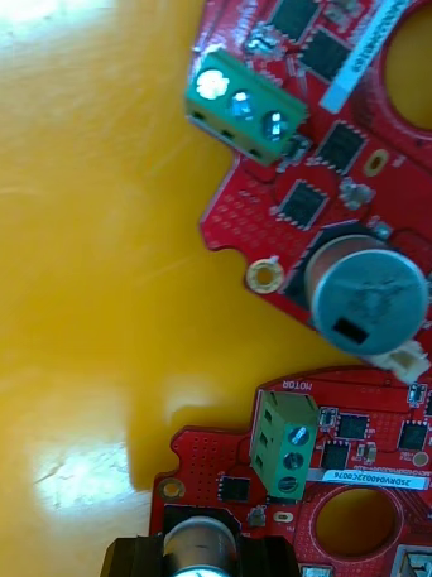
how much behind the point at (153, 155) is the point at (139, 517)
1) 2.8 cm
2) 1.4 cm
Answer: 1
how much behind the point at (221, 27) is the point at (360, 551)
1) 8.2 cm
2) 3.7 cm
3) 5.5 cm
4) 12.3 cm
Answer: 2
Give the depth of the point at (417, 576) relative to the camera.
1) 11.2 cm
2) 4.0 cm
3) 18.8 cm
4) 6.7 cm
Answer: 1
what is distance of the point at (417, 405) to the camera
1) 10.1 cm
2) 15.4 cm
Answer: 1
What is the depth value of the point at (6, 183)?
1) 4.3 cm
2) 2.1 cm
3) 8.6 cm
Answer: 3
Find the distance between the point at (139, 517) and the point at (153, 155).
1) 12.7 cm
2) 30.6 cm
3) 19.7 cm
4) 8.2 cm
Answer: 4
